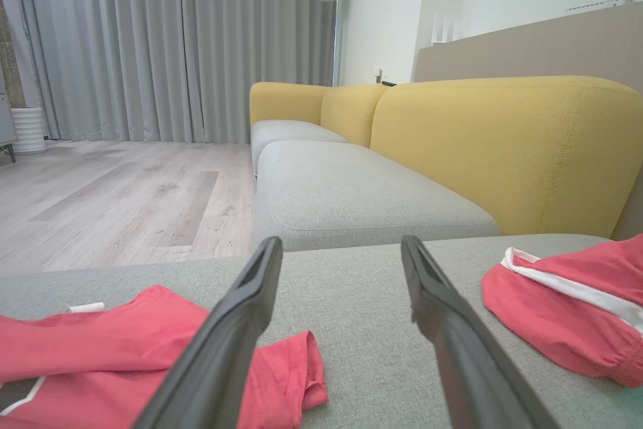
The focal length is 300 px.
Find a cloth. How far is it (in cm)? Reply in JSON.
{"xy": [599, 302], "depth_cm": 23.6}
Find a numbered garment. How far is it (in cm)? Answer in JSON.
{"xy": [60, 371], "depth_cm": 16.2}
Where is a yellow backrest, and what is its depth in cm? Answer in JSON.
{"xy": [531, 143], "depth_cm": 71.0}
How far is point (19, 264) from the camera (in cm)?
94.5
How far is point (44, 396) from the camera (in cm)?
15.2
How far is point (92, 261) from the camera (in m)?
0.993
